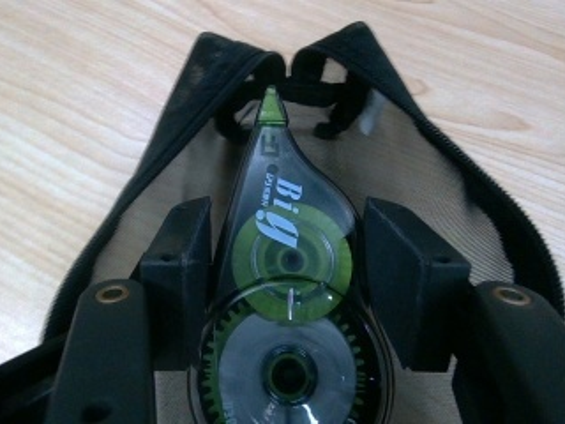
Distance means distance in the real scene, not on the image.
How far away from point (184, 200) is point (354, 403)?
4.66 inches

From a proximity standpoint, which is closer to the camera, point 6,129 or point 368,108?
point 368,108

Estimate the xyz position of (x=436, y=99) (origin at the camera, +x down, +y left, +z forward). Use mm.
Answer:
(-57, -78, 201)

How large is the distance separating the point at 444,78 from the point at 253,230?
166 mm

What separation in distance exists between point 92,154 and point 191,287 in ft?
0.45

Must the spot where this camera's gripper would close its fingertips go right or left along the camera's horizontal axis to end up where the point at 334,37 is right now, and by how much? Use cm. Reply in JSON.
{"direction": "right", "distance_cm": 1.9}

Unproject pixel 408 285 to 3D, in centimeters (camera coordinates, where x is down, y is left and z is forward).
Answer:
(1.5, -2.5, 7.9)

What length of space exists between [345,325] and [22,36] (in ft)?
0.79

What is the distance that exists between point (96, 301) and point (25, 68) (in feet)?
0.65

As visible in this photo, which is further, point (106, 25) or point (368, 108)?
point (106, 25)

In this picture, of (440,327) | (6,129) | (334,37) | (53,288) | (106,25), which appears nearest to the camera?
(440,327)

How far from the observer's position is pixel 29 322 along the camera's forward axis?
0.486 ft

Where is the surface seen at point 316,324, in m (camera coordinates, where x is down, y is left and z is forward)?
(0.024, -0.007, 0.084)

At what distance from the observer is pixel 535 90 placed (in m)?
0.21

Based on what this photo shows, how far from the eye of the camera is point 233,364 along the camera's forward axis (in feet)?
0.27

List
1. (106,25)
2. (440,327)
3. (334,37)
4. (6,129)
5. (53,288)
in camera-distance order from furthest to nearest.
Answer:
(106,25), (6,129), (53,288), (334,37), (440,327)

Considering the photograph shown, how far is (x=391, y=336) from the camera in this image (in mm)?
86

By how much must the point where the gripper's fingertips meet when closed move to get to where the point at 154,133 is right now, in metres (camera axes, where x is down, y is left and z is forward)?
(-0.031, 0.038, 0.002)

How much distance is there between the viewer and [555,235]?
0.576 ft

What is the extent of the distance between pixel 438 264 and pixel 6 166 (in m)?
0.20

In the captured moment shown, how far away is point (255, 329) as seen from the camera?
8.3 centimetres

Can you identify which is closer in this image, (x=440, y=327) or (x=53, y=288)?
(x=440, y=327)

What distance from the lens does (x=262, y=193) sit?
91mm

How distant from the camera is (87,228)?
165mm

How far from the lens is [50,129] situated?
184 mm

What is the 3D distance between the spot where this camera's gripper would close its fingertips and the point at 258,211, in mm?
24

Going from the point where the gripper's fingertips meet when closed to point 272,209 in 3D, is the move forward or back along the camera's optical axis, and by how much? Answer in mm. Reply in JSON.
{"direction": "back", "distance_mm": 23}
